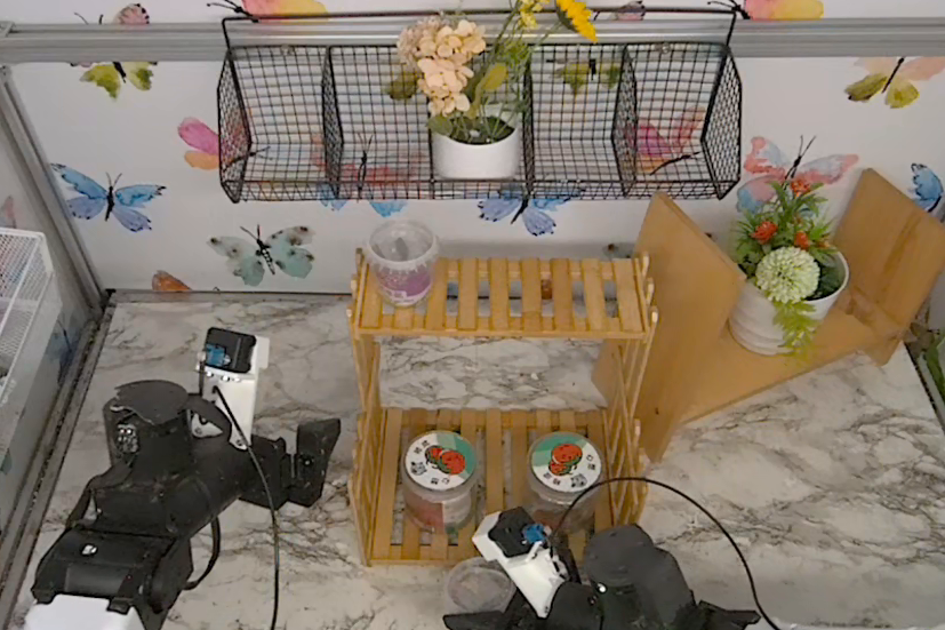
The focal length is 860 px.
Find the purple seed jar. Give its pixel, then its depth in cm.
(402, 250), 80.7 cm
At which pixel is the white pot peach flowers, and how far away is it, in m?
(469, 80), 0.842 m
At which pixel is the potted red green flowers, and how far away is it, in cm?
(785, 248), 95.9 cm
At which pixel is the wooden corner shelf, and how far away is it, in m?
(681, 358), 0.955 m
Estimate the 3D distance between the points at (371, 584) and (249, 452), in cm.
32.4
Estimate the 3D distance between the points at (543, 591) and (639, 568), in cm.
11.9
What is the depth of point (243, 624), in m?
0.929
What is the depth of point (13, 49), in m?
0.958
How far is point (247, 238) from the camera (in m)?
1.199
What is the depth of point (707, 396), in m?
1.031
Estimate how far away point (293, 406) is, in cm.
111.2
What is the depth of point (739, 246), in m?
1.011
